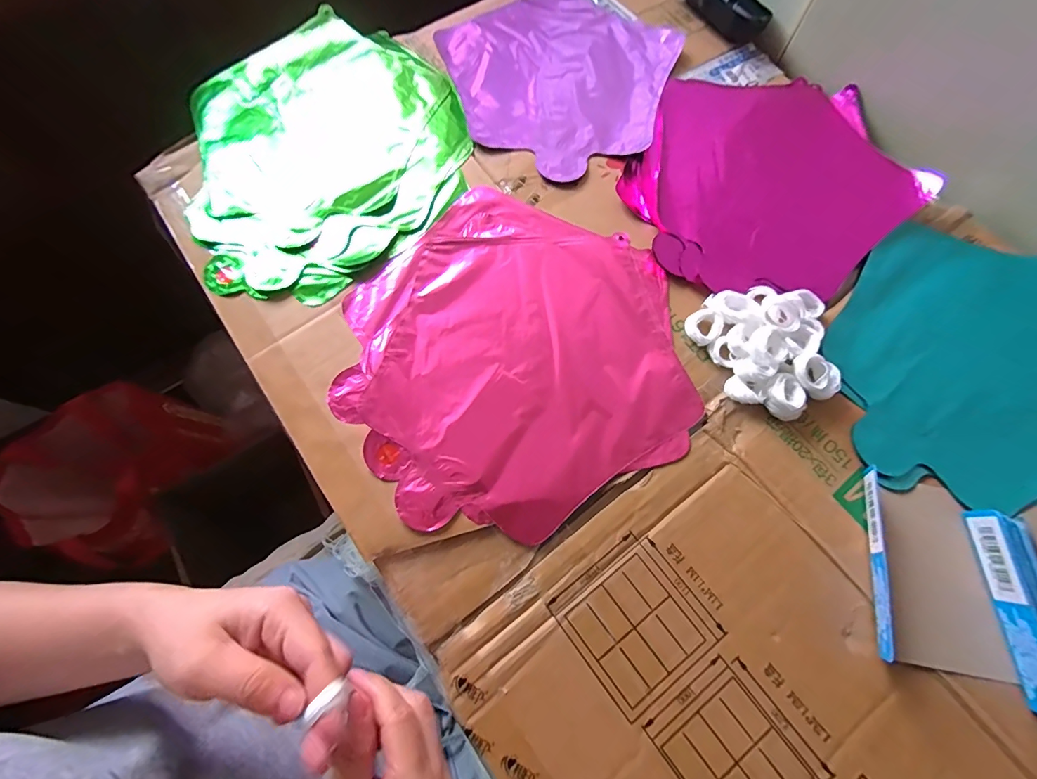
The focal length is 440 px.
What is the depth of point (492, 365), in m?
0.330
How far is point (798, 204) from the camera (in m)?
0.379
